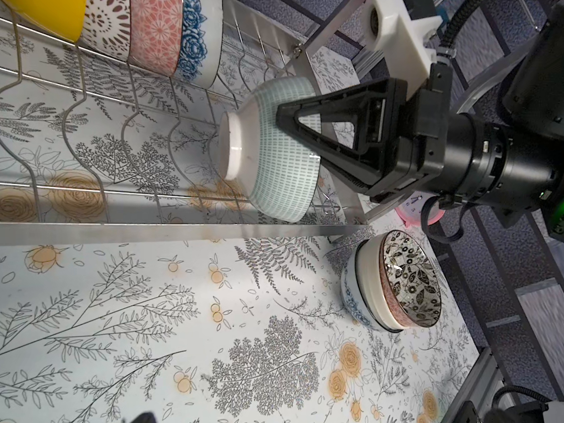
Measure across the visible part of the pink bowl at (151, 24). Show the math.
Real size ~ 3.6 cm
Edges: (132, 12), (182, 11)
Size in pixels = sqrt((182 - 132)**2 + (12 - 11)**2) = 50 px
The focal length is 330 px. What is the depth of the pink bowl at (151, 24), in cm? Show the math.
Depth = focal length * real size / size in pixels = 330 * 3.6 / 50 = 23.8 cm
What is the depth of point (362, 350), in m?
0.437
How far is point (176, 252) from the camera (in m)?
0.302
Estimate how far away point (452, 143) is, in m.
0.218
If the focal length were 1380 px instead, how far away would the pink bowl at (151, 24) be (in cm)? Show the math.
Depth = focal length * real size / size in pixels = 1380 * 3.6 / 50 = 99.4 cm
